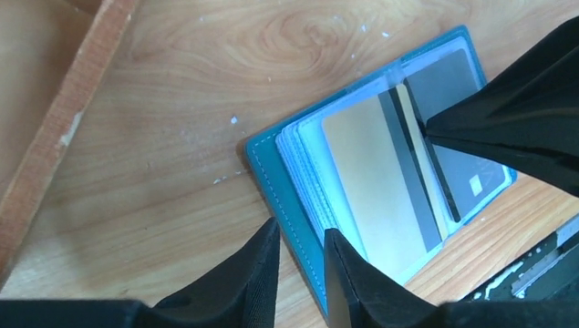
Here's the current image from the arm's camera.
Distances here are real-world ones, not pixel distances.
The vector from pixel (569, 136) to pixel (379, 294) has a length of nine centimetres.
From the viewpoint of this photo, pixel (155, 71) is fifteen centimetres away.
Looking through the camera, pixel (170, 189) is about fifteen centimetres away.
